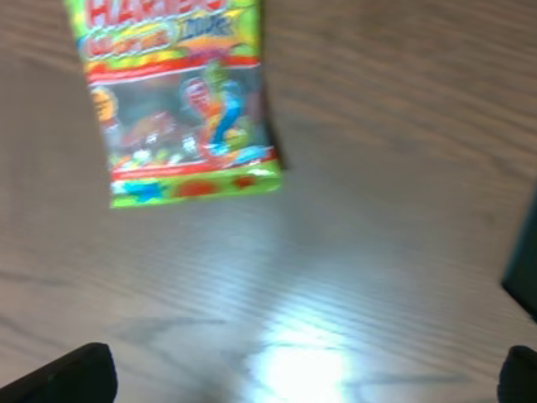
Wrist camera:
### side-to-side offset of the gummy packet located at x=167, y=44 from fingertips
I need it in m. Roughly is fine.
left by 0.10

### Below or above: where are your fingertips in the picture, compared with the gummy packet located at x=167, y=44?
below

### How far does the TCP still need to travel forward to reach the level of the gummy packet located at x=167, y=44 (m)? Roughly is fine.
0.24

